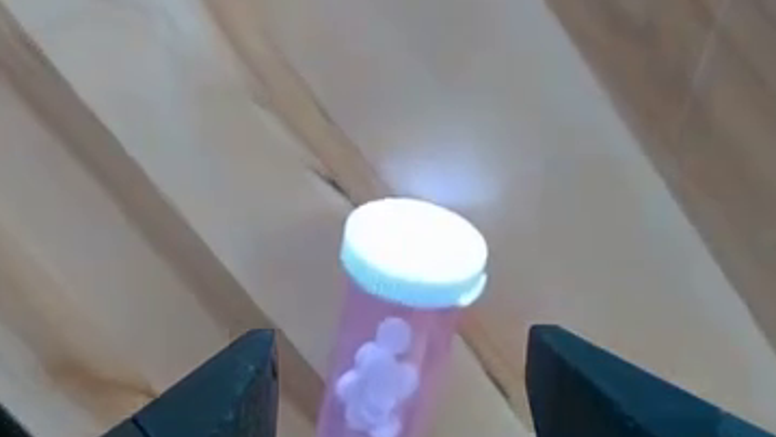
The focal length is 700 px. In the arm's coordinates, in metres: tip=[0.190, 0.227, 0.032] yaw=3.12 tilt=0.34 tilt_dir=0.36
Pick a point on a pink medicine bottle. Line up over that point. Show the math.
Pink medicine bottle: pixel (411, 245)
Going straight down, the gripper lands at: (443, 283)
Offset right in the image: about -0.007 m
Offset up in the image: about 0.004 m
Image right, in the arm's axes = (cos(yaw), sin(yaw)) = (cos(3.12), sin(3.12)) = (-1.000, 0.022)
Image up, in the arm's axes = (-sin(yaw), cos(yaw)) = (-0.022, -1.000)
Move = offset right * image right + offset up * image up = -0.007 * (-1.000, 0.022) + 0.004 * (-0.022, -1.000) = (0.007, -0.004) m
Target = tip + move = (0.190, 0.227) + (0.007, -0.004) = (0.197, 0.223) m
Length of the move = sqrt(0.007^2 + (-0.004)^2) = 0.008 m
Lined up before the move (within 0.02 m)? 0.008 < 0.02, so yes
